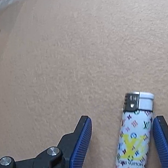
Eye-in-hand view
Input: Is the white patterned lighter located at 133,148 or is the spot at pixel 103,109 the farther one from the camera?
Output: Of the white patterned lighter located at 133,148 and the spot at pixel 103,109, the more remote from the camera is the spot at pixel 103,109.
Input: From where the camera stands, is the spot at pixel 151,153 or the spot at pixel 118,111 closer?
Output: In the depth comparison of the spot at pixel 151,153 and the spot at pixel 118,111, the closer one is the spot at pixel 151,153.
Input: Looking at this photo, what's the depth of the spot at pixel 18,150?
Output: Seen from the camera, the spot at pixel 18,150 lies at a depth of 0.160 meters.
